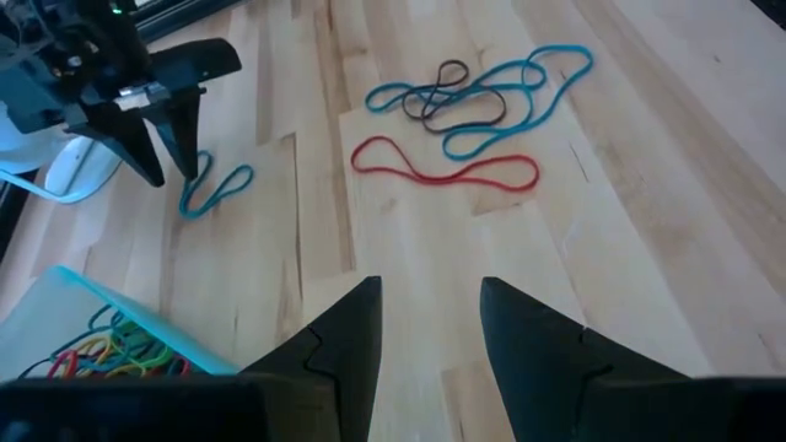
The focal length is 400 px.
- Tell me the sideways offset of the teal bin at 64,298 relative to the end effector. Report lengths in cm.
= left 26.0
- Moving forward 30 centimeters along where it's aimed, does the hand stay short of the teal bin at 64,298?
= Nope.
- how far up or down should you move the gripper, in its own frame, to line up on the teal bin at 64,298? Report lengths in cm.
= down 9.8
